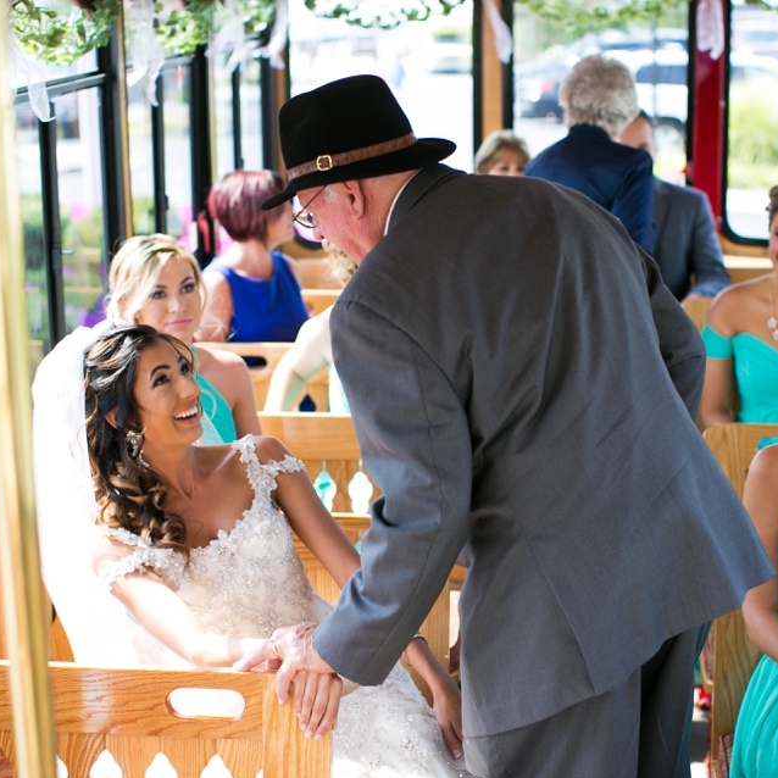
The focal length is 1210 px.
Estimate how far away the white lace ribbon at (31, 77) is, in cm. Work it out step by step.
Edges: (23, 49), (40, 120)
True span ~ 18.2 cm
Apparent span = sqrt((40 - 23)**2 + (120 - 49)**2) = 73 px
Depth = focal length * true span / apparent span = 1210 * 18.2 / 73 = 301.7 cm
